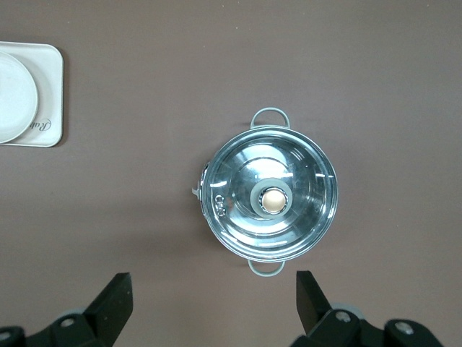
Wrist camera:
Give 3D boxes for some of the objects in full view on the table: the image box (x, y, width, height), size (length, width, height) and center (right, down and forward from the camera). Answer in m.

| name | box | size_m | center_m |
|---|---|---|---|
| silver pot | [193, 108, 145, 168] | [0.274, 0.253, 0.175] | [0.079, 0.054, 0.537] |

